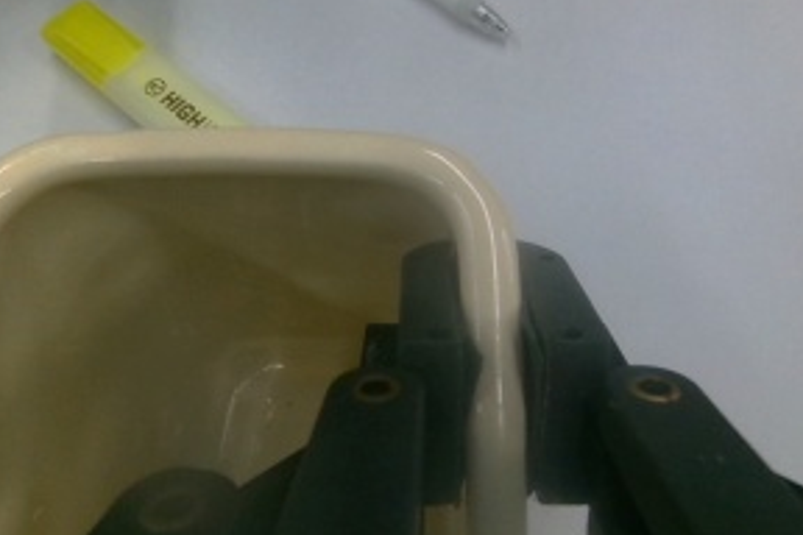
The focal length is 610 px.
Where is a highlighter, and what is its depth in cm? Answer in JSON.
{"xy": [151, 90], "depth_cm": 20.9}
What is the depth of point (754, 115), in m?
0.218
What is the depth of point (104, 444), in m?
0.111
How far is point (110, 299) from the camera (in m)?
0.102
